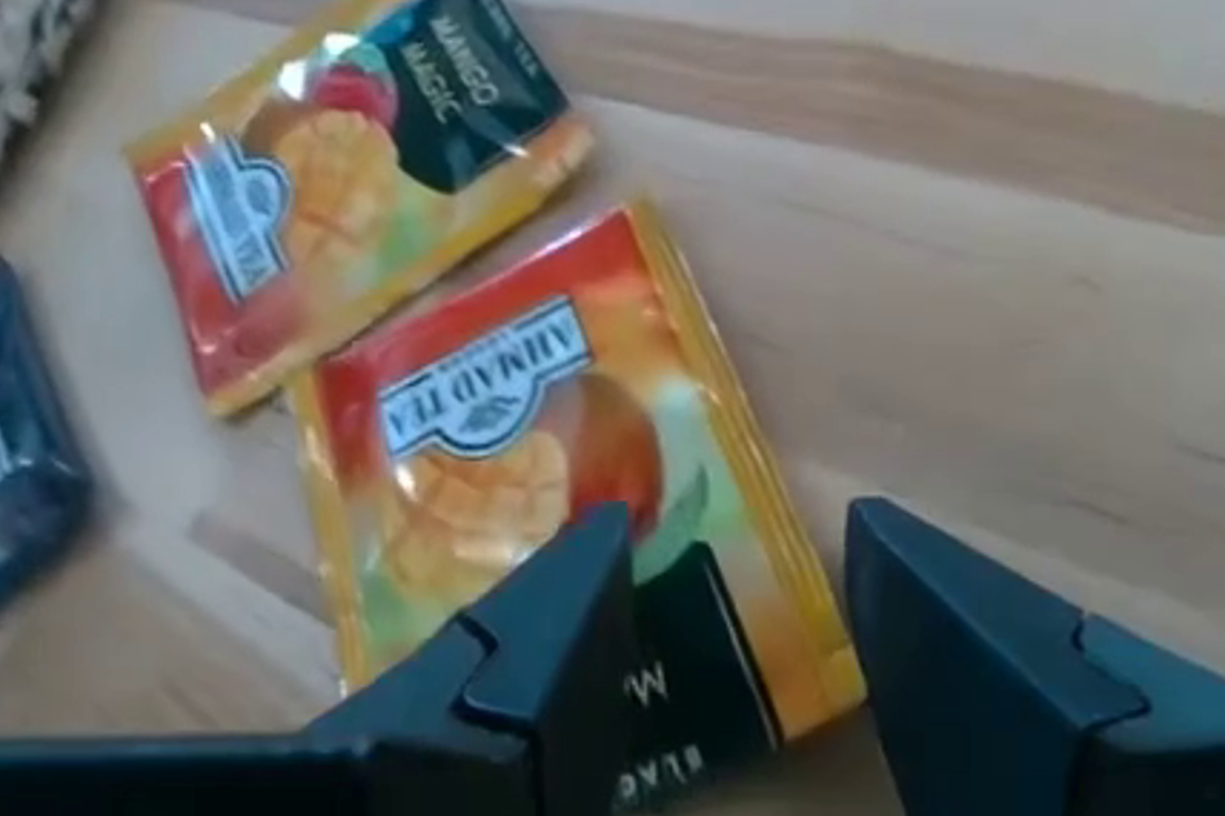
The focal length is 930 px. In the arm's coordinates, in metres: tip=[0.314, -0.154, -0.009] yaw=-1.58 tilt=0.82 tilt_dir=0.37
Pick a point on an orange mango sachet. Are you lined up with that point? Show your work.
Orange mango sachet: at (550, 479)
Going straight down, the gripper lands at: (760, 542)
Error right in the image ≈ -0.027 m
Error up in the image ≈ 0.010 m
Image right, in the arm's axes = (cos(yaw), sin(yaw)) = (cos(-1.58), sin(-1.58)) = (-0.009, -1.000)
Image up, in the arm's axes = (-sin(yaw), cos(yaw)) = (1.000, -0.009)
Move = error right × image right + error up × image up = -0.027 × (-0.009, -1.000) + 0.010 × (1.000, -0.009) = (0.010, 0.027) m
Goal = tip + move = (0.314, -0.154) + (0.010, 0.027) = (0.324, -0.127) m
Length of the move = √(0.010² + 0.027²) = 0.029 m
Lined up (within 0.02 m)? 0.029 ≥ 0.02, so no
